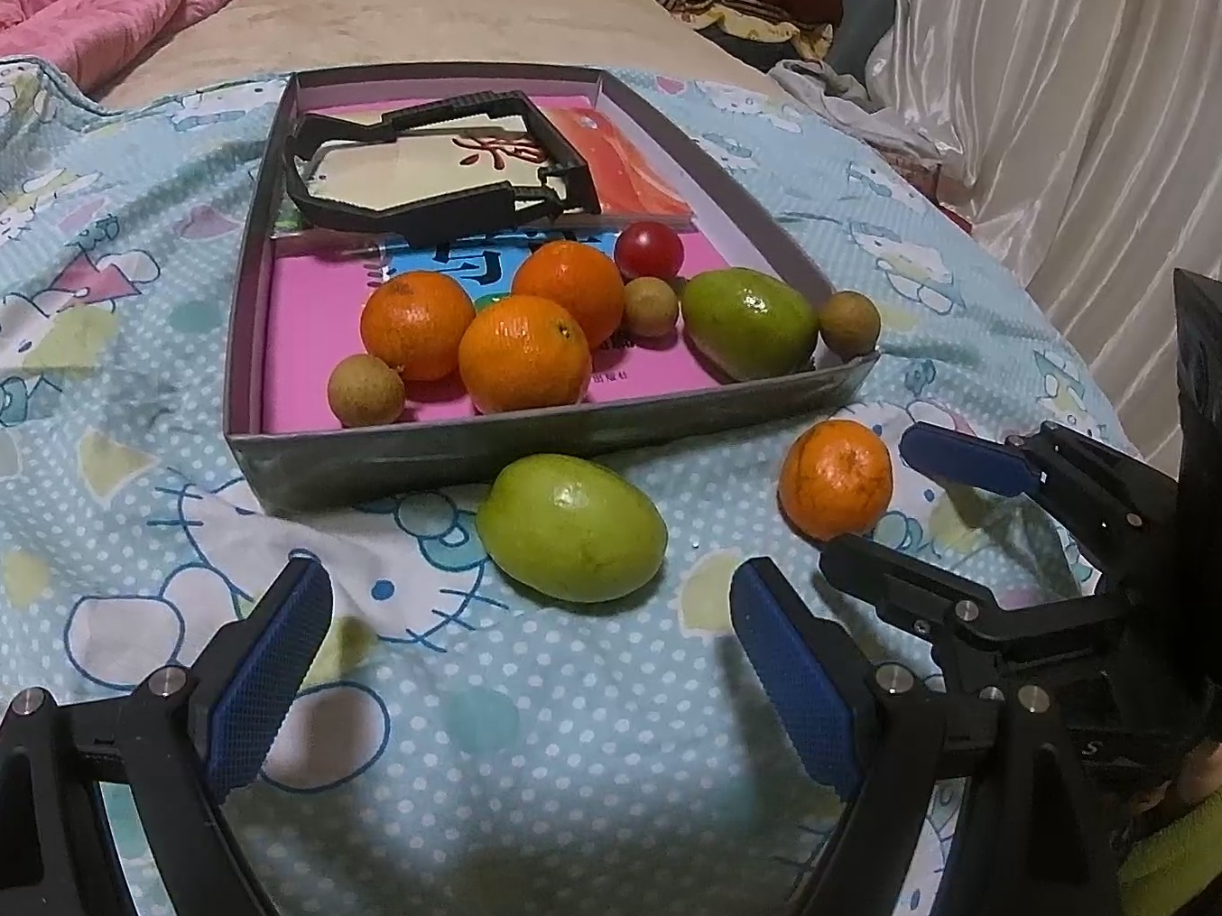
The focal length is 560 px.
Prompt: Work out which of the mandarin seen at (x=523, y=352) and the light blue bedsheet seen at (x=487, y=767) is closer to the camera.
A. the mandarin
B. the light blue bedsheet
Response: B

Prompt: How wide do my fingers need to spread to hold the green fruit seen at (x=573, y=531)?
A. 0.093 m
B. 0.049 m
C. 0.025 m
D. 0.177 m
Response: B

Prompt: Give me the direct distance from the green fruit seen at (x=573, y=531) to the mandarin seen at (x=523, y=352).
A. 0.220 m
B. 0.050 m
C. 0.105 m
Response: B

